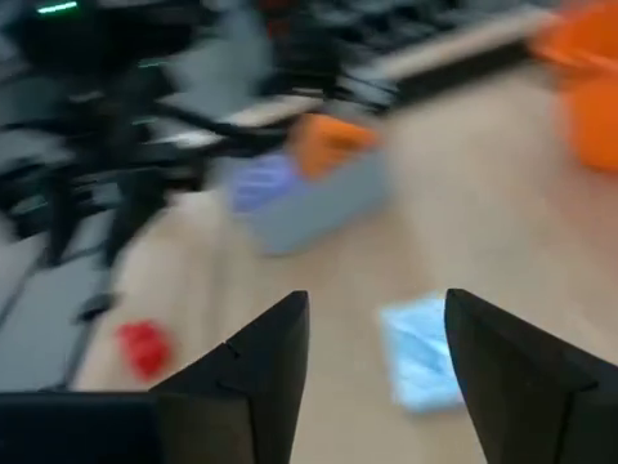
| the spot at pixel (62, 182) depth value (inches) | 14.4 |
| farther of the spot at pixel (281, 226) and the spot at pixel (77, 27) | spot at pixel (281, 226) |
| the spot at pixel (308, 76) z distance from camera (inches) | 23.9 |
| camera-nearest of the spot at pixel (536, 208) and the spot at pixel (49, 94) | spot at pixel (49, 94) |
| depth reading for the spot at pixel (574, 236) (inches) | 14.6 |
